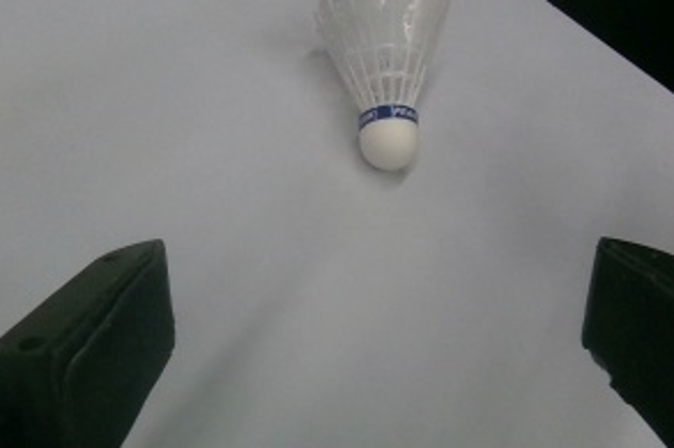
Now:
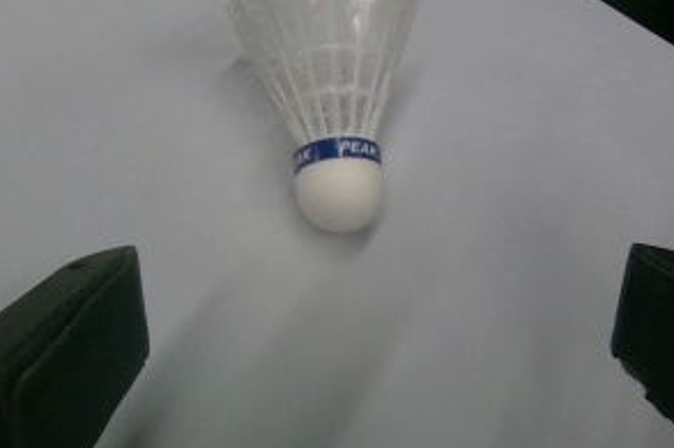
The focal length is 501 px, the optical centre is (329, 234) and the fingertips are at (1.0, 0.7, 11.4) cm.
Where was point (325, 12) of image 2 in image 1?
[388, 22]
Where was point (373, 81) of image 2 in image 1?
[416, 70]
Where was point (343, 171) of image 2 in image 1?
[394, 127]
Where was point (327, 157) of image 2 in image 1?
[384, 117]
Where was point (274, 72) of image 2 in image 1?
[350, 60]
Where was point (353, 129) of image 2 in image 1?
[402, 100]
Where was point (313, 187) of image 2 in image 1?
[373, 137]
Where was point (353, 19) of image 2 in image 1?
[406, 28]
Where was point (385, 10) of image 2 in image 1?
[426, 23]
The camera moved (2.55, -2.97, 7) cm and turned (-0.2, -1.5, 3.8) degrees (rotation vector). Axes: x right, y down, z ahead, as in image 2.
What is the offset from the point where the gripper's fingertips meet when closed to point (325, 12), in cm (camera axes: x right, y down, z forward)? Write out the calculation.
In image 1: (388, 22)
Lens distortion: small
Without the rotation = (388, 22) rotated by (0.2, 1.5, -3.8) degrees = (387, 15)
Shift in x = 387 − 325 = 62 px
Pixels from centre = 387 − 329 = 58 px
Depth = (focal length × move right − pixels from centre × move ahead) / shift = (501 × 2.55 − 58 × 7) / 62 = (1277.55 − 406) / 62 = 871.55 / 62 = 14.1 cm
Right of the camera = (x − centre x) × depth / focal length = (325 − 329) × 14.1 / 501 = -0.1 cm
Down from the camera = (y − centre y) × depth / focal length = (12 − 234) × 14.1 / 501 = -6.2 cm
Offset = (right, down, depth) − fingertips = (-0.1, -6.2, 14.1) − (1.0, 0.7, 11.4) = (-1.1, -6.9, 2.7) cm
Would the fingertips close on that exact spot? no
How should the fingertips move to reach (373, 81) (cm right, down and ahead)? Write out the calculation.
In image 1: (416, 70)
Lens distortion: small
Without the rotation = (416, 70) rotated by (0.2, 1.5, -3.8) degrees = (418, 61)
Shift in x = 418 − 373 = 45 px
Pixels from centre = 418 − 329 = 89 px
Depth = (focal length × move right − pixels from centre × move ahead) / shift = (501 × 2.55 − 89 × 7) / 45 = (1277.55 − 623) / 45 = 654.55 / 45 = 14.5 cm
Right of the camera = (x − centre x) × depth / focal length = (373 − 329) × 14.5 / 501 = 1.3 cm
Down from the camera = (y − centre y) × depth / focal length = (81 − 234) × 14.5 / 501 = -4.4 cm
Offset = (right, down, depth) − fingertips = (1.3, -4.4, 14.5) − (1.0, 0.7, 11.4) = (0.3, -5.1, 3.1) cm
Would the fingertips close on that exact spot? no
